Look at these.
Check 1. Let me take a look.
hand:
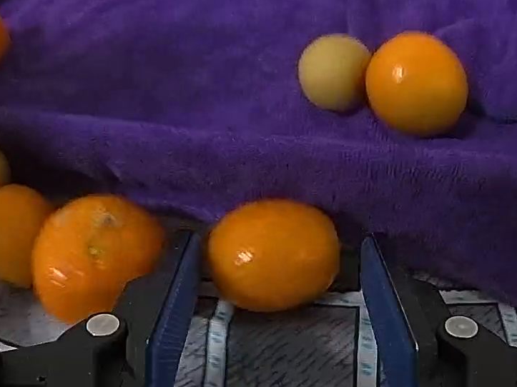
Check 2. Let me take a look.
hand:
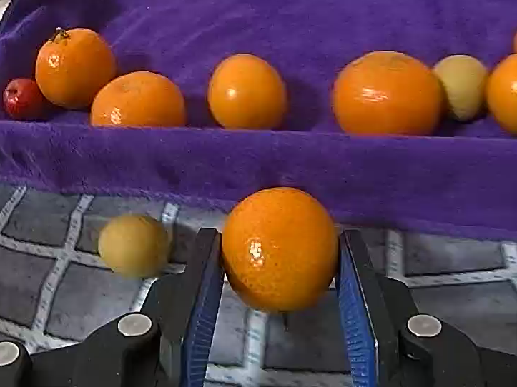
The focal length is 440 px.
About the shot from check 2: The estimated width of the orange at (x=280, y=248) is 2.9 centimeters.
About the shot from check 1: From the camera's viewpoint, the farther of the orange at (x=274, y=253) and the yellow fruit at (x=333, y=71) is the yellow fruit.
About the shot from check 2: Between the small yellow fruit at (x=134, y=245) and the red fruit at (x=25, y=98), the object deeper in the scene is the red fruit.
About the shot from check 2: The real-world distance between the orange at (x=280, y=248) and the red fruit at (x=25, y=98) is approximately 17.3 centimeters.
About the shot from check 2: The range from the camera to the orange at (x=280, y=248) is 10.2 centimeters.
